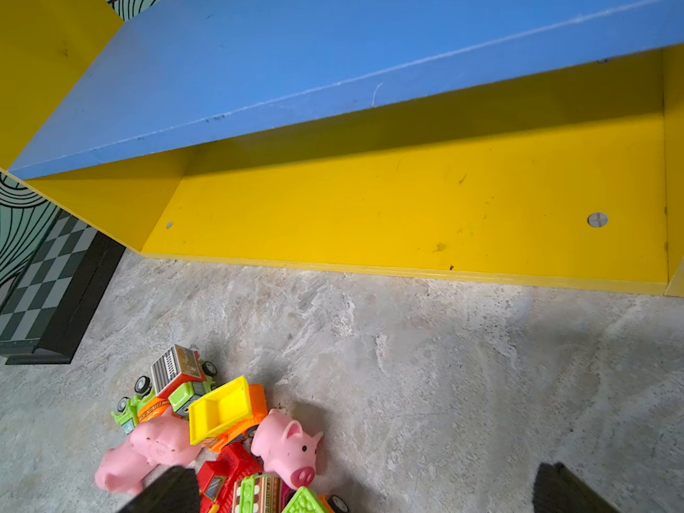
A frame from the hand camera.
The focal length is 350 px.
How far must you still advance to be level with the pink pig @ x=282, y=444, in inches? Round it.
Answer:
Roughly 3 inches ahead of the tips.
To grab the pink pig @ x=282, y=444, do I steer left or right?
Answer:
Should be left.
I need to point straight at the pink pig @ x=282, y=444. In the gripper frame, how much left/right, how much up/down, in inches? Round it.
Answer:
Go 2 inches to the left and 3 inches down.
